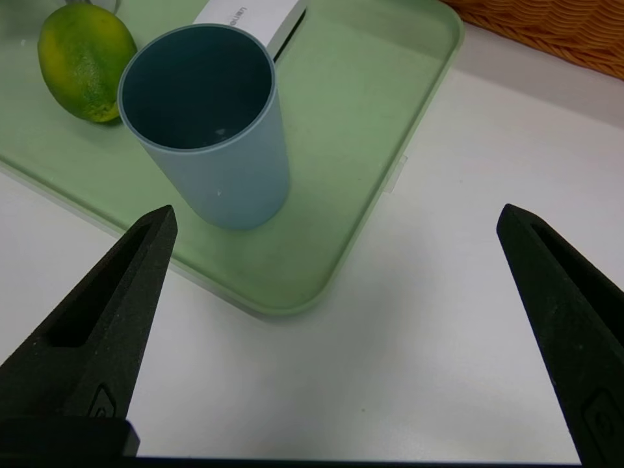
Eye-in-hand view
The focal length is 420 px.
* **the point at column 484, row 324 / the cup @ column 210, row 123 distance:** 20.4 cm.
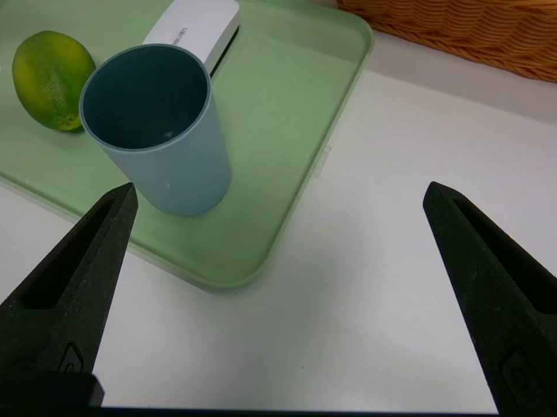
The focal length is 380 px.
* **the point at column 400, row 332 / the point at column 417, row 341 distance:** 1.2 cm.
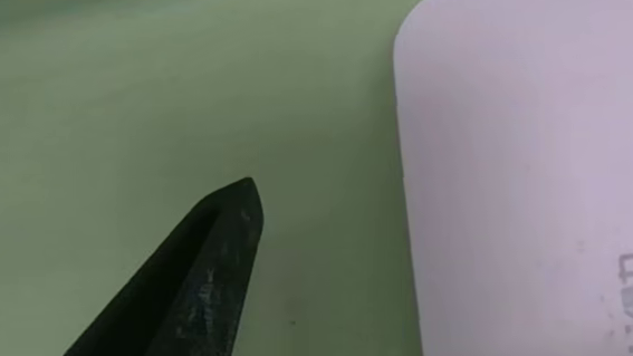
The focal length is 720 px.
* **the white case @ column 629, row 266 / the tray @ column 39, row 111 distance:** 13.1 cm.
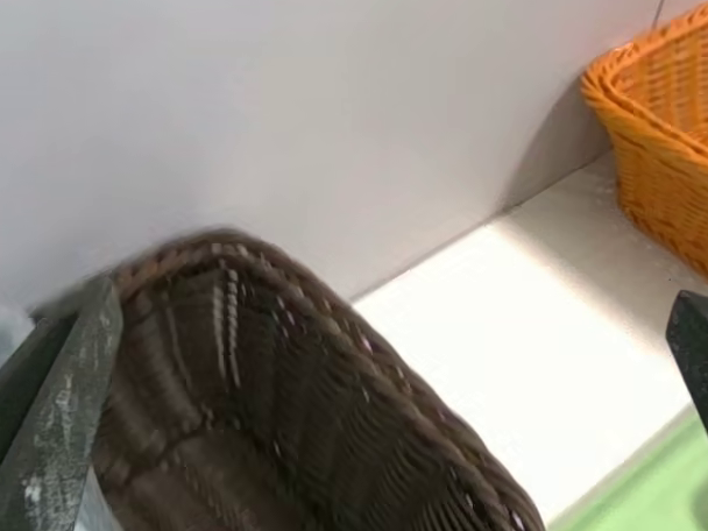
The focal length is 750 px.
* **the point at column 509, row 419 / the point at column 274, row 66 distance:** 20.4 cm.
